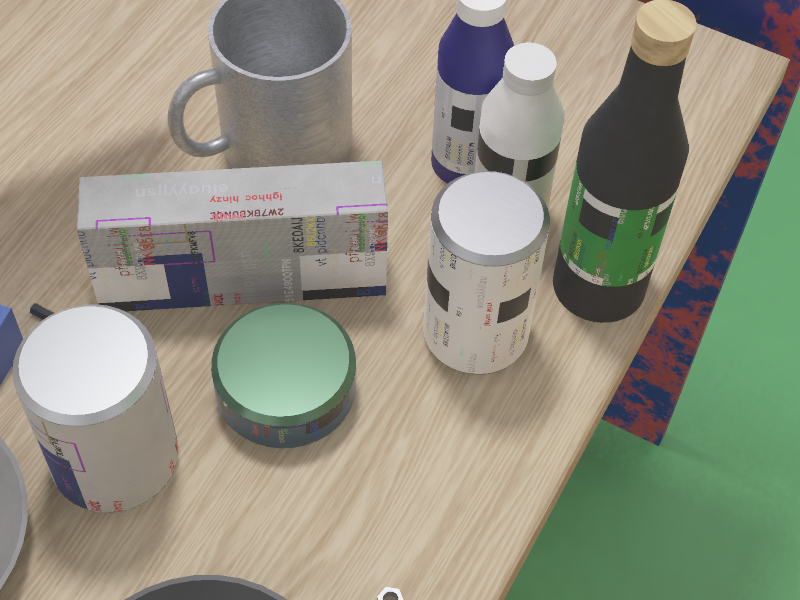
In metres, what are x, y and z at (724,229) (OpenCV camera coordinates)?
(0.287, -0.062, 1.194)

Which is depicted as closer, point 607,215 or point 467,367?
point 607,215

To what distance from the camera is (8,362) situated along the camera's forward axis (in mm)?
816

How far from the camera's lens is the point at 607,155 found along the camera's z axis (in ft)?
2.41

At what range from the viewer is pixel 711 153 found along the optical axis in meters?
0.93

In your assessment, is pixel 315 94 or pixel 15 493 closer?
pixel 15 493

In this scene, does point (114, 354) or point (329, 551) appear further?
point (329, 551)

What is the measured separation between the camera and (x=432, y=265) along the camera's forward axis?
2.510 ft

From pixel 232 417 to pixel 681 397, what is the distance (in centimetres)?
87.7

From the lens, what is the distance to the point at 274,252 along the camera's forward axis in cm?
80.9

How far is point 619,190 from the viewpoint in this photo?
29.29 inches

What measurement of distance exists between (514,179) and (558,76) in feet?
0.78

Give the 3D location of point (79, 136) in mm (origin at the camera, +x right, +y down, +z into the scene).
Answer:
(-220, -112, 927)

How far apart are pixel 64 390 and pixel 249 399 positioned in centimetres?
12.1

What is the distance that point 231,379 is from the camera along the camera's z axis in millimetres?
780

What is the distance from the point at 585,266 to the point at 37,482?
0.35 m

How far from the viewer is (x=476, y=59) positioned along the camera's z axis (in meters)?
0.81
